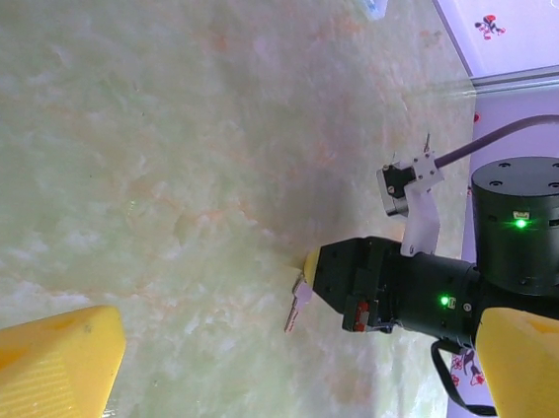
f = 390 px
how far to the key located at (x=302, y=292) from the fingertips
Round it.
27cm

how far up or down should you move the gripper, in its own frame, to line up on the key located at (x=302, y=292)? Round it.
down by 19cm

